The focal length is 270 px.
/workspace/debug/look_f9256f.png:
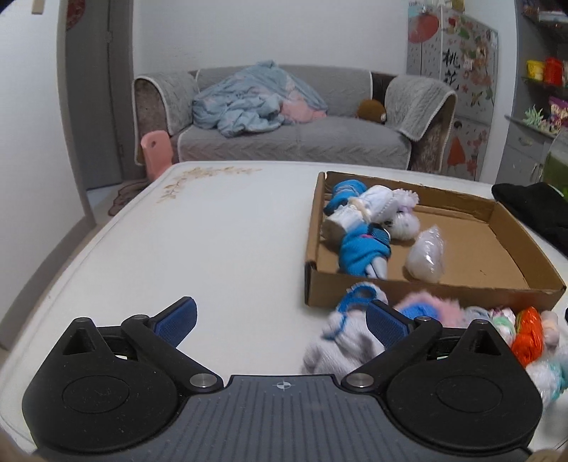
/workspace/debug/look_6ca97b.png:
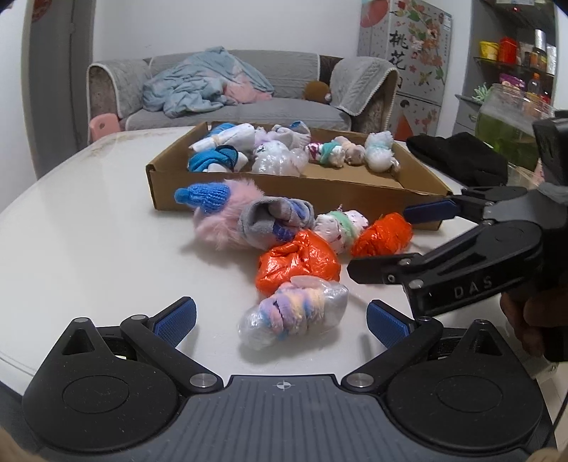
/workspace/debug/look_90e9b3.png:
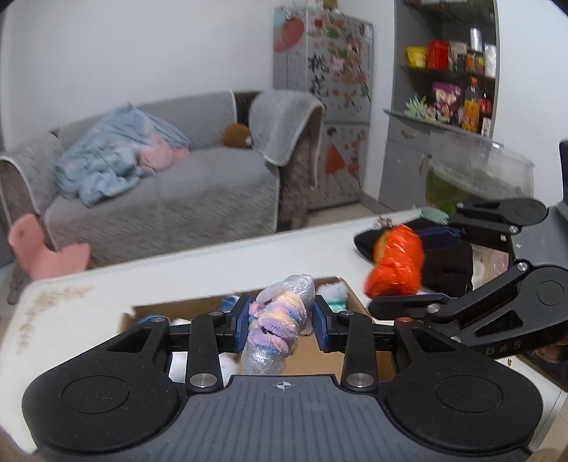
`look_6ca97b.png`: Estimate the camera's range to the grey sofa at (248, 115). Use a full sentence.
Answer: Along the camera's viewing axis, the grey sofa at (248, 115) is 120.3 centimetres out.
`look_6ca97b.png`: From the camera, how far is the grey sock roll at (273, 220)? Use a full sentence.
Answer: The camera sees the grey sock roll at (273, 220) at a depth of 17.6 centimetres.
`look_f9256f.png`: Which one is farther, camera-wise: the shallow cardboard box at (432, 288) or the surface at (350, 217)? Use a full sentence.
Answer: Between the shallow cardboard box at (432, 288) and the surface at (350, 217), the more distant from the lens is the surface at (350, 217).
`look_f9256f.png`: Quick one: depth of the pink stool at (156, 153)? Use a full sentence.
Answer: Along the camera's viewing axis, the pink stool at (156, 153) is 101.8 centimetres out.
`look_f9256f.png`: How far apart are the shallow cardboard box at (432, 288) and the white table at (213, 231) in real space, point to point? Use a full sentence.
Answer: The Euclidean distance from the shallow cardboard box at (432, 288) to the white table at (213, 231) measures 27.1 centimetres.
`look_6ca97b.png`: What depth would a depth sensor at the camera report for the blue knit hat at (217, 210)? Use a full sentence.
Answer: The blue knit hat at (217, 210) is at a depth of 19.4 centimetres.
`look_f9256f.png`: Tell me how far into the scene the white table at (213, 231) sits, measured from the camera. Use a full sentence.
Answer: From the lens, the white table at (213, 231) is about 34.7 centimetres away.
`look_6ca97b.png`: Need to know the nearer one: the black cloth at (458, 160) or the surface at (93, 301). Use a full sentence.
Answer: Depth-wise, of the black cloth at (458, 160) and the surface at (93, 301), the nearer is the surface at (93, 301).
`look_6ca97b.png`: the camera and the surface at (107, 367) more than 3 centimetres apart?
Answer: yes
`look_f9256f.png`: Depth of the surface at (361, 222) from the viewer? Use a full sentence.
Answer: The camera is separated from the surface at (361, 222) by 28.4 centimetres.
